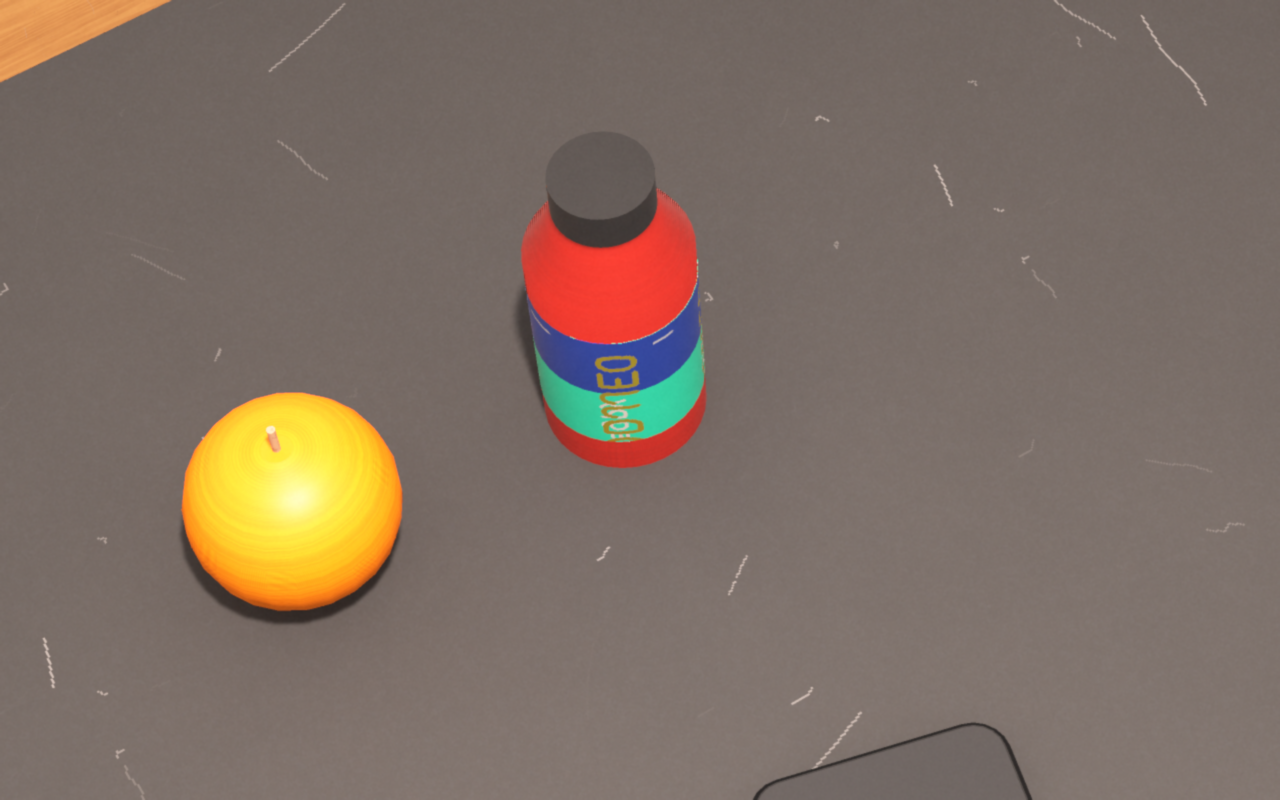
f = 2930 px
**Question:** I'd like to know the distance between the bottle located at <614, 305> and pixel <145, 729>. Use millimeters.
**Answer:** 184

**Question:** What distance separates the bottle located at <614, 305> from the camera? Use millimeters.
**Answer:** 811

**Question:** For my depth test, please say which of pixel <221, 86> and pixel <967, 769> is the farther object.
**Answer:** pixel <221, 86>

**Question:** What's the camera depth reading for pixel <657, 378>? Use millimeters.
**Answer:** 844

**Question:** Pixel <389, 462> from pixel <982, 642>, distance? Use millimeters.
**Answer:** 178

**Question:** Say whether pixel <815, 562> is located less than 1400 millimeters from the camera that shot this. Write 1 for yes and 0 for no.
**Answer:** 1

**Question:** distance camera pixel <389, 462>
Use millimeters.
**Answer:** 839

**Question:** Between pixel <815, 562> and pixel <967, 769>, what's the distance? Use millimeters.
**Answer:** 82

